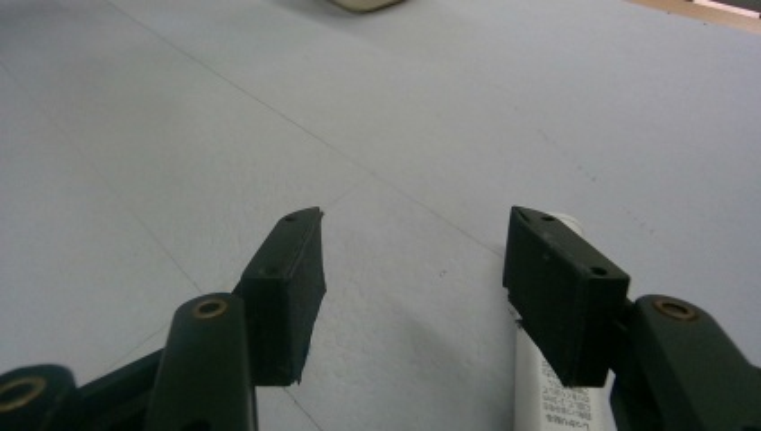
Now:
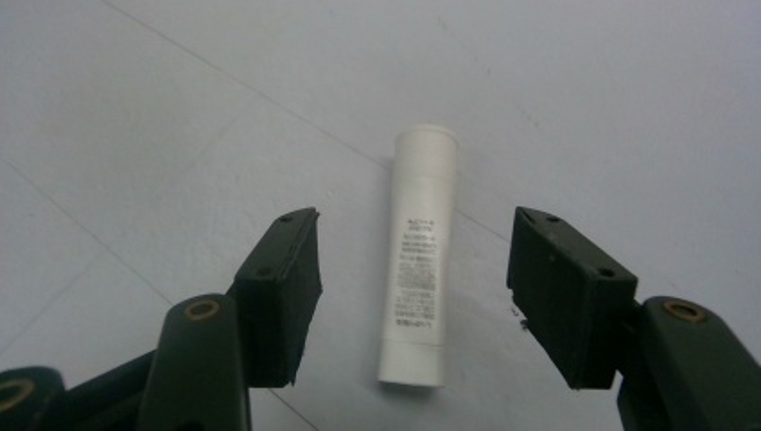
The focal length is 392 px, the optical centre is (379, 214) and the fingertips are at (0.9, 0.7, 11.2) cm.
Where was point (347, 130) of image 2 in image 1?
[458, 214]
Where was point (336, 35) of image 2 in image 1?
[444, 132]
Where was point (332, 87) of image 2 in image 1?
[442, 175]
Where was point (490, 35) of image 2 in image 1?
[591, 147]
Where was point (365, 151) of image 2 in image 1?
[477, 237]
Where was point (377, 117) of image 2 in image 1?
[488, 207]
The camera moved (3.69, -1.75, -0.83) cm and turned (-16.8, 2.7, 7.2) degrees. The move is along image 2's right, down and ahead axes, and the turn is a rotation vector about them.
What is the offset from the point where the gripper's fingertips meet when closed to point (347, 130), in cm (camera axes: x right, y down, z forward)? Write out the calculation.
In image 1: (458, 214)
Lens distortion: small
Without the rotation = (458, 214) rotated by (16.8, -2.7, -7.2) degrees = (434, 87)
Shift in x = 434 − 347 = 87 px
Pixels from centre = 434 − 379 = 55 px
Depth = (focal length × move right − pixels from centre × move ahead) ÷ shift = (392 × 3.69 − 55 × (-0.83)) ÷ 87 = (1446.48 − (-45.65)) ÷ 87 = 1492.13 ÷ 87 = 17.2 cm
Right of the camera = (x − centre x) × depth ÷ focal length = (347 − 379) × 17.2 ÷ 392 = -1.4 cm
Down from the camera = (y − centre y) × depth ÷ focal length = (130 − 214) × 17.2 ÷ 392 = -3.7 cm
Offset = (right, down, depth) − fingertips = (-1.4, -3.7, 17.2) − (0.9, 0.7, 11.2) = (-2.3, -4.4, 6.0) cm
Would closing now pinch that exact spot? no
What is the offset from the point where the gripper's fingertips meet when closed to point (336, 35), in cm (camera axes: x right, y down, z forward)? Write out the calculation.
In image 1: (444, 132)
Lens distortion: small
Without the rotation = (444, 132) rotated by (16.8, -2.7, -7.2) degrees = (412, -6)
Shift in x = 412 − 336 = 76 px
Pixels from centre = 412 − 379 = 33 px
Depth = (focal length × move right − pixels from centre × move ahead) ÷ shift = (392 × 3.69 − 33 × (-0.83)) ÷ 76 = (1446.48 − (-27.39)) ÷ 76 = 1473.87 ÷ 76 = 19.4 cm
Right of the camera = (x − centre x) × depth ÷ focal length = (336 − 379) × 19.4 ÷ 392 = -2.1 cm
Down from the camera = (y − centre y) × depth ÷ focal length = (35 − 214) × 19.4 ÷ 392 = -8.9 cm
Offset = (right, down, depth) − fingertips = (-2.1, -8.9, 19.4) − (0.9, 0.7, 11.2) = (-3.0, -9.6, 8.2) cm
Would closing now pinch that exact spot? no
